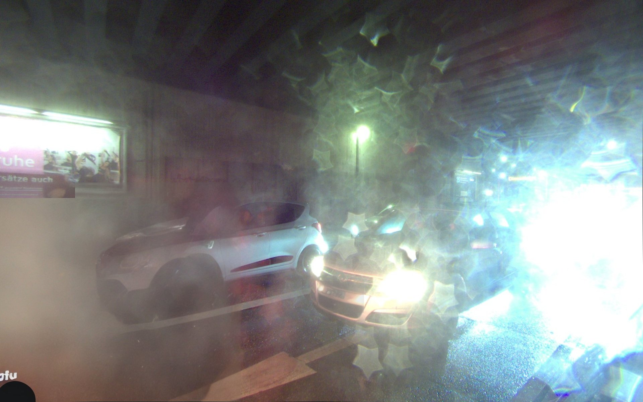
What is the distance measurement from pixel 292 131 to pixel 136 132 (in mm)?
5959

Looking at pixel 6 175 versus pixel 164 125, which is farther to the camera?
pixel 164 125

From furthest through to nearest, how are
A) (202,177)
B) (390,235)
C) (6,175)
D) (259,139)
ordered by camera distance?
(259,139) → (202,177) → (6,175) → (390,235)

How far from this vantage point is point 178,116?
10.8 m

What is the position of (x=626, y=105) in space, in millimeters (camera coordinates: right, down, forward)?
(12453, -3569, 13370)

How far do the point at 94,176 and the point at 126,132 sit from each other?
148 centimetres

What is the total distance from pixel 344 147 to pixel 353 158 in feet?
2.80

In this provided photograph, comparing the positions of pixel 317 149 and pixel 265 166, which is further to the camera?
pixel 317 149

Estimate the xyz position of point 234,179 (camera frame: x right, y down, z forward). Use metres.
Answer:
(-3.00, -0.62, 12.12)

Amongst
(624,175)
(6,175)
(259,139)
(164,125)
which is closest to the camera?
(6,175)

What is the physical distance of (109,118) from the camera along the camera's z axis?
9484mm

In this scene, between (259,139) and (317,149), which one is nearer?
(259,139)

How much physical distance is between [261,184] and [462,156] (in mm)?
17440

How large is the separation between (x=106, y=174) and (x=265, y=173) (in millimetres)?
5358

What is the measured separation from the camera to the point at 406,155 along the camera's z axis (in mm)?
19616

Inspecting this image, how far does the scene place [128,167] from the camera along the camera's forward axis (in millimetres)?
9770

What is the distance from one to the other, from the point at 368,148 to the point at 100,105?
11791 mm

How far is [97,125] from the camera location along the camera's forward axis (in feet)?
30.2

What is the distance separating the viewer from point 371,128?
1953 cm

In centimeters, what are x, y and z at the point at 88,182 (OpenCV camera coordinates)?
(-625, -39, 909)

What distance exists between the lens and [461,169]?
2450 centimetres

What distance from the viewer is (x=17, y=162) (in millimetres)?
8116

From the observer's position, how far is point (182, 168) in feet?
35.8
